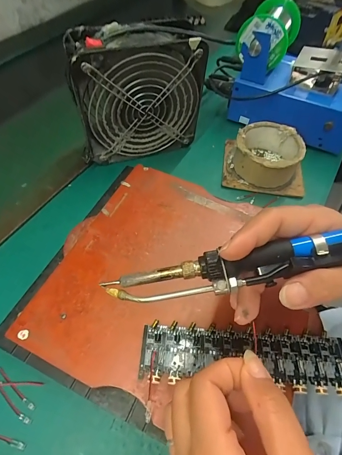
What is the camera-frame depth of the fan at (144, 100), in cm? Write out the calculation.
Opposite edges: (67, 73), (205, 73)
Actual size across the line of sight ≈ 17.4 cm
Size in the image = 205 − 67 = 138 px
Focal length ≈ 280 px
Depth = focal length × actual size / size in the image = 280 × 17.4 / 138 = 35.3 cm
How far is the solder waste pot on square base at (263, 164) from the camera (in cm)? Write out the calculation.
Opposite edges: (223, 156), (304, 156)
Actual size across the line of sight ≈ 11.2 cm
Size in the image = 304 − 223 = 81 px
Depth = focal length × actual size / size in the image = 280 × 11.2 / 81 = 38.7 cm
